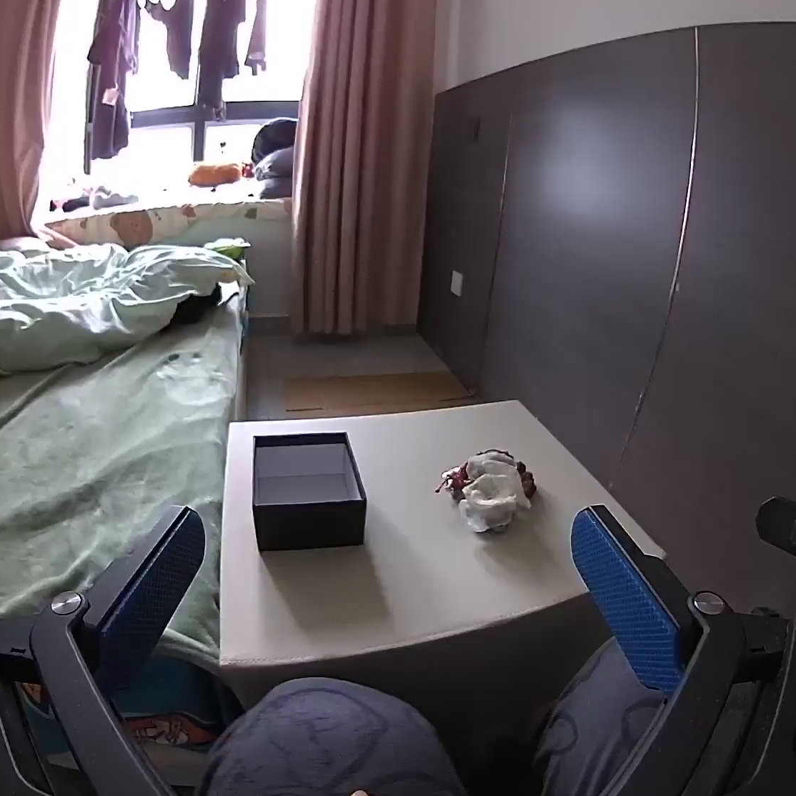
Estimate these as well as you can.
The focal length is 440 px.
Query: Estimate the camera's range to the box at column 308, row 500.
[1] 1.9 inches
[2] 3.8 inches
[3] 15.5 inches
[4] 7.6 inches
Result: 3
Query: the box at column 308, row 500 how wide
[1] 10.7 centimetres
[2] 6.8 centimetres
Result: 1
